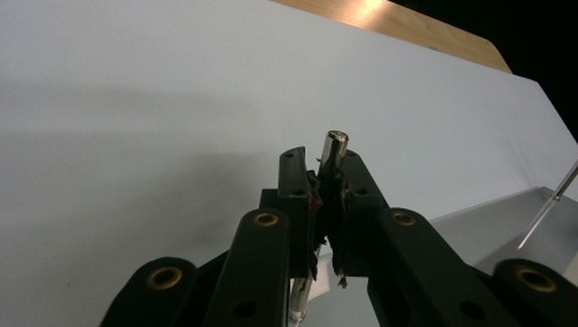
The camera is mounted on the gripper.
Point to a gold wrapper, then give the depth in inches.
I can't find the gold wrapper in this picture.

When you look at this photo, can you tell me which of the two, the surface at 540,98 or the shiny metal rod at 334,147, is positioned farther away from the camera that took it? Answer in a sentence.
The surface at 540,98 lies farther out.

